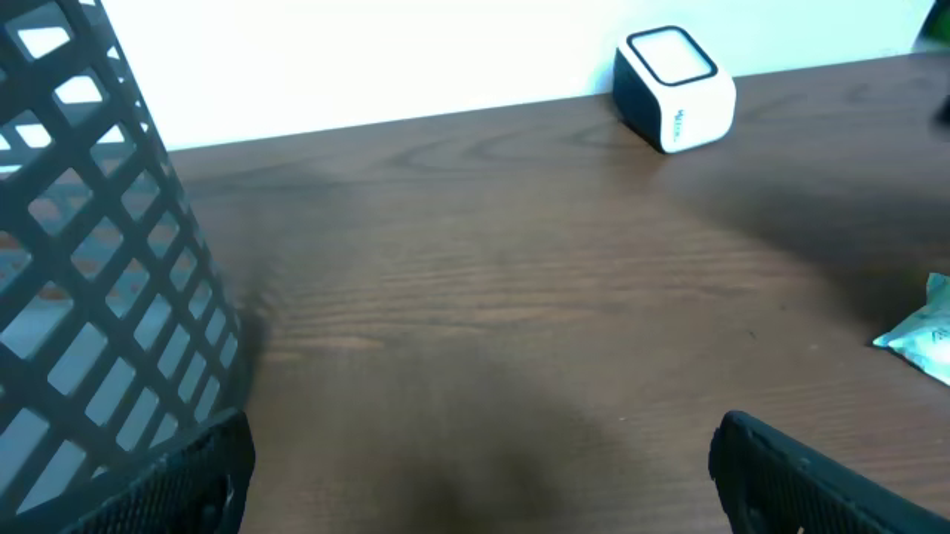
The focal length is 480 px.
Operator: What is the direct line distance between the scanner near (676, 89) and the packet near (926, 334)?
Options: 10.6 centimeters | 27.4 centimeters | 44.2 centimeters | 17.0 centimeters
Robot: 27.4 centimeters
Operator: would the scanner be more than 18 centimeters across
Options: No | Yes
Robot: No
